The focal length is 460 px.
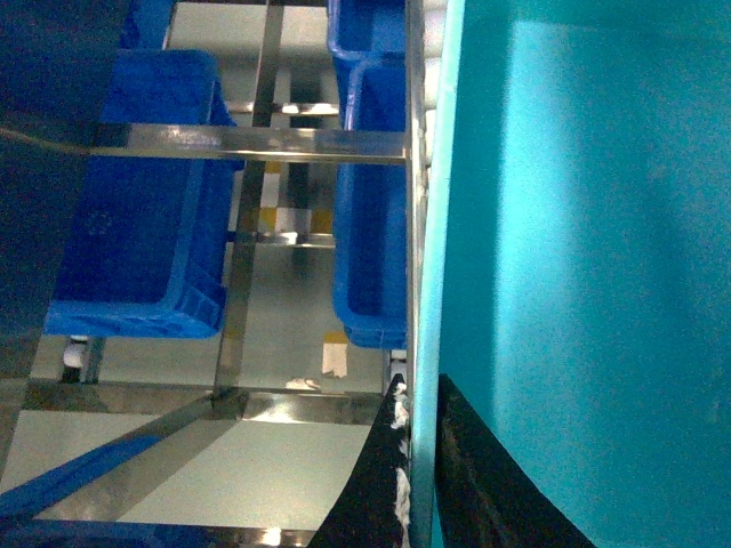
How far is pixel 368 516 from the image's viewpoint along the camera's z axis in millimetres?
63

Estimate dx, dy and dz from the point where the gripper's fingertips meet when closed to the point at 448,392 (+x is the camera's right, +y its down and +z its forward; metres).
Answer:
(0.005, -0.002, -0.014)

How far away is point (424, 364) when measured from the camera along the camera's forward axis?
0.275 ft

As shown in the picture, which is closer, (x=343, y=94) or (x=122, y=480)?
(x=122, y=480)

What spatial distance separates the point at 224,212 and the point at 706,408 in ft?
1.790

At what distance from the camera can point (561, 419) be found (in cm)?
16.6

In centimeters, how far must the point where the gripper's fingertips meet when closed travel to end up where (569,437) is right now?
9.6

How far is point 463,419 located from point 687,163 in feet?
0.605

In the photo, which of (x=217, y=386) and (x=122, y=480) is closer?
(x=122, y=480)

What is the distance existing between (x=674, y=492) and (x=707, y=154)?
142 millimetres

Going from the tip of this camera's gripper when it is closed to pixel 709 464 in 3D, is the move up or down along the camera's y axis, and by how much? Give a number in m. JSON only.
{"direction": "down", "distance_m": 0.043}

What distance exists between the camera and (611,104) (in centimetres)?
20.2

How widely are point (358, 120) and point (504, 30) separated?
0.352 meters

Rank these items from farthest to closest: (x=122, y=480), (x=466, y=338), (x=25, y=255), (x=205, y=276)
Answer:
(x=205, y=276)
(x=122, y=480)
(x=25, y=255)
(x=466, y=338)

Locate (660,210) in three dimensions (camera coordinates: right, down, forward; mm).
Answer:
(121, -30, 190)

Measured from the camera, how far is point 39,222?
256 mm

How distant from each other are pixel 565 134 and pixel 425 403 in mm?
162

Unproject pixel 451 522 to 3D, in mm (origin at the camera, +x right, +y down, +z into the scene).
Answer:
(14, 42, 79)

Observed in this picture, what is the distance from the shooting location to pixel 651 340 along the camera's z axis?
17.7 centimetres

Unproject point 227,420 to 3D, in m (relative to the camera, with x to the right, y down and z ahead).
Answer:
(-0.171, 0.163, 0.541)

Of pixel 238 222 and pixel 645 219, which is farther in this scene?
pixel 238 222

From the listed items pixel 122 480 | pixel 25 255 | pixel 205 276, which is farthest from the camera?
pixel 205 276

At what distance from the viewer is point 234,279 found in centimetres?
61.5

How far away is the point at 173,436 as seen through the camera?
399 mm

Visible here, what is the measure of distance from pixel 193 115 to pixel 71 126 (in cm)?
34.4

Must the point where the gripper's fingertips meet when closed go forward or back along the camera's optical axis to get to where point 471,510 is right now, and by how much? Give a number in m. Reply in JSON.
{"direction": "back", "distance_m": 0.030}

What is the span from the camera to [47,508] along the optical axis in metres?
0.250
